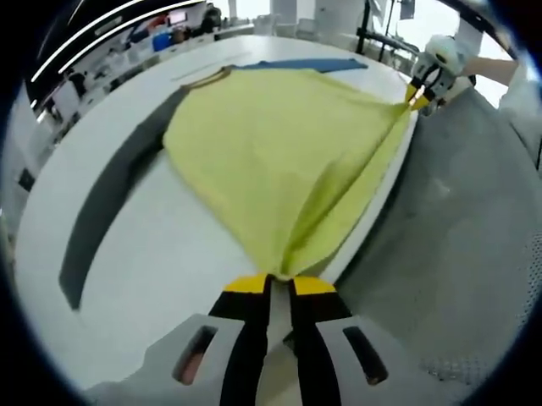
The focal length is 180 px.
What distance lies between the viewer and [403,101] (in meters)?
0.30

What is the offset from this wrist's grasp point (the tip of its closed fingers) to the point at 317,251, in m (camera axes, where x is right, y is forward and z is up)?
(0.032, 0.007, 0.010)

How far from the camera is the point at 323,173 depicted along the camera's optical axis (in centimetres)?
17.2

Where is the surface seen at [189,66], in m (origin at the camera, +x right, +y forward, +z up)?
(-0.312, 0.446, 0.463)

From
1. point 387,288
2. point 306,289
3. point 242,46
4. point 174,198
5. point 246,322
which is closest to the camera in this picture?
point 246,322

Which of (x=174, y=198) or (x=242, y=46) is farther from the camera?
(x=242, y=46)

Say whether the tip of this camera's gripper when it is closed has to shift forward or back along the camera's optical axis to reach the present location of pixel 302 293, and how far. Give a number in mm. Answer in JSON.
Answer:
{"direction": "back", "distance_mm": 39}

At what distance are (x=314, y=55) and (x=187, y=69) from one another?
42.6 centimetres

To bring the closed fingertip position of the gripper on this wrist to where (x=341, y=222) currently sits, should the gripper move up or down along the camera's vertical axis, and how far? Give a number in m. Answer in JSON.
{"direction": "up", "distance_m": 0.029}

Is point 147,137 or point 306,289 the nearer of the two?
point 306,289

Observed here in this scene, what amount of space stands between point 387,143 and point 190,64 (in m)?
0.67

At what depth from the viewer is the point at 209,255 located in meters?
0.13

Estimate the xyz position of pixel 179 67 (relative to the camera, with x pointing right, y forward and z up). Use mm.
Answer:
(-374, 465, 496)

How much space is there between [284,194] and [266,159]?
0.05 meters

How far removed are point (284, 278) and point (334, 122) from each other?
0.683 ft

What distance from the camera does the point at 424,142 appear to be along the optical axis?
227 millimetres

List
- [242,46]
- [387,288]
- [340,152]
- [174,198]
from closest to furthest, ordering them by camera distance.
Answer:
1. [387,288]
2. [174,198]
3. [340,152]
4. [242,46]

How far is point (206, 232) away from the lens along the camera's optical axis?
14.4 centimetres

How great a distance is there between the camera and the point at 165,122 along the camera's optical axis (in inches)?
9.24

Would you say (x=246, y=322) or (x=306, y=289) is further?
(x=306, y=289)

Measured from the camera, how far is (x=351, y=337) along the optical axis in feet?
0.18

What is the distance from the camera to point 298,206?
15.2 centimetres

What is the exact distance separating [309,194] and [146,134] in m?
0.28

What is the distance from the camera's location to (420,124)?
0.828ft

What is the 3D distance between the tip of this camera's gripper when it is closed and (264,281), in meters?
0.03

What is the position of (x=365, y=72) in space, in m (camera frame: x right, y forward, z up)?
(0.261, 0.392, 0.376)

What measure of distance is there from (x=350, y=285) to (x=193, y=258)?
0.13m
